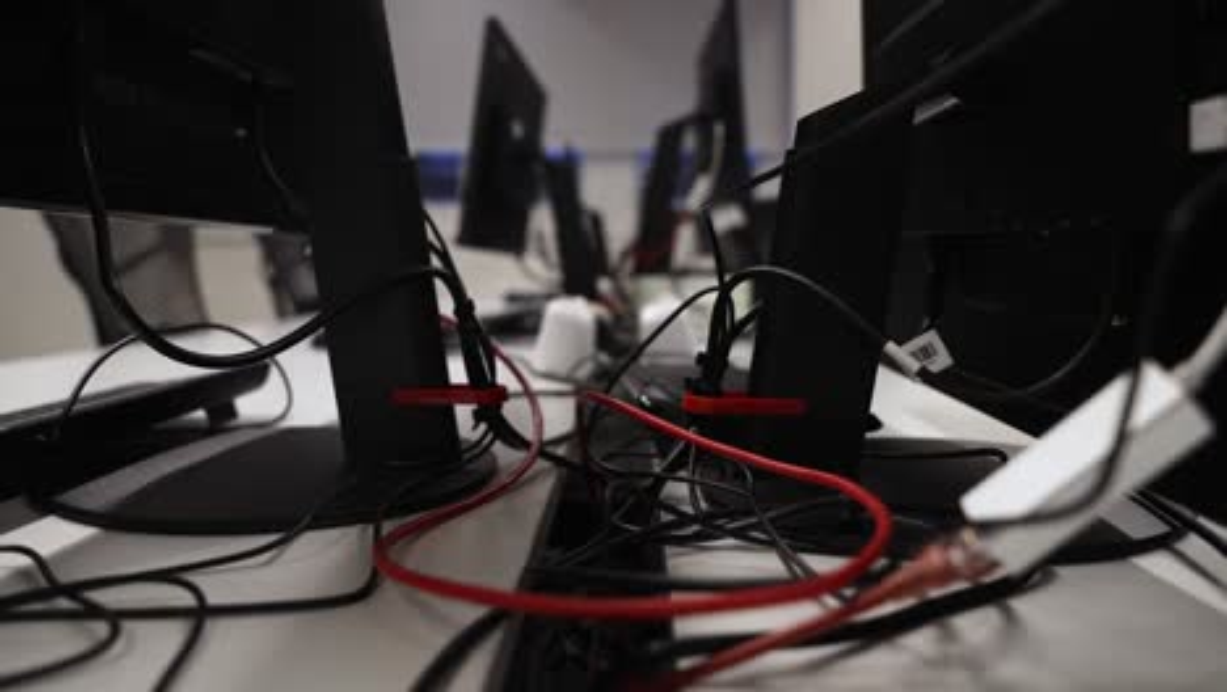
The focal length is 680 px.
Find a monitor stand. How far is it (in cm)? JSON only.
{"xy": [253, 480], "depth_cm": 39.1}
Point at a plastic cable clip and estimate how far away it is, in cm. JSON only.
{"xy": [743, 404], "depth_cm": 35.3}
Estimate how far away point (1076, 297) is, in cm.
34.2
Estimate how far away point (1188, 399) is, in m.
0.187
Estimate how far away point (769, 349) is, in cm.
35.8
